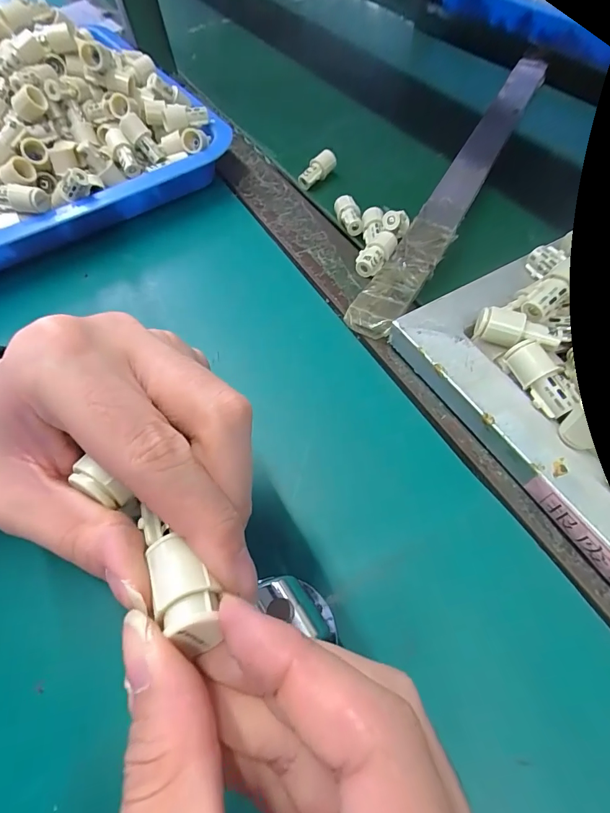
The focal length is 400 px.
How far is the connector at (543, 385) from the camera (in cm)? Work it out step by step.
Opposite edges: (513, 346), (569, 412)
Actual span ≈ 4.6 cm
Span in the image = √((569 - 513)² + (412 - 346)²) = 87 px
Depth = focal length × actual span / span in the image = 400 × 4.6 / 87 = 21.1 cm
